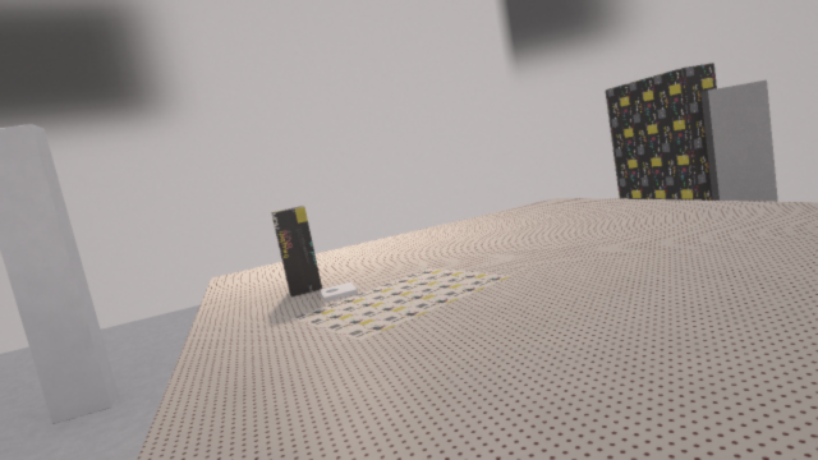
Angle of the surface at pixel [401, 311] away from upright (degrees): 90
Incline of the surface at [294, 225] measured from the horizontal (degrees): 90
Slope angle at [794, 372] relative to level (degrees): 0
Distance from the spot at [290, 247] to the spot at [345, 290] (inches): 6
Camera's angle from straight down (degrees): 82
